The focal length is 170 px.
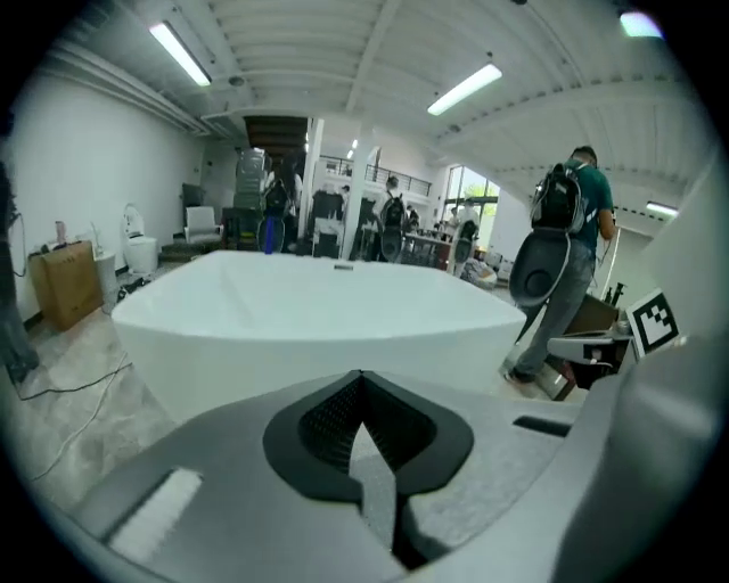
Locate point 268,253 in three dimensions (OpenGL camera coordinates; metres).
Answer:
(-0.491, 0.191, -0.818)

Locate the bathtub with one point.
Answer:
[319,308]

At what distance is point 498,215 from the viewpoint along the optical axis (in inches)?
193.65

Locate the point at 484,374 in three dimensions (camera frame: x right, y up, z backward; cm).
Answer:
(52.4, -36.2, -60.7)

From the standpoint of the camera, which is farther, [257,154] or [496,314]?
[257,154]

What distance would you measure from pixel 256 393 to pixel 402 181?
29.652 ft

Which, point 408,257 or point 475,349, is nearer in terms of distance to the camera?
point 475,349

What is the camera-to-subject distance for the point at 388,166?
6970 millimetres

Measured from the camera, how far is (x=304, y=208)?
2801 mm

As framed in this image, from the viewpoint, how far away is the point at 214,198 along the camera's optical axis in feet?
9.407

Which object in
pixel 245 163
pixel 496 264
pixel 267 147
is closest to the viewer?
pixel 245 163

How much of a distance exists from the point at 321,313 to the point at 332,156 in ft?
26.783

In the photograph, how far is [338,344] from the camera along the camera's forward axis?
1.071 feet

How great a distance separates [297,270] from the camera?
845mm

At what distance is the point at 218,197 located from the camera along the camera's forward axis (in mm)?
2912

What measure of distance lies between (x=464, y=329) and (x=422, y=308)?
2.143 ft

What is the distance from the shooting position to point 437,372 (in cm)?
47.5

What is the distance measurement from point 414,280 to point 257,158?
10.464ft
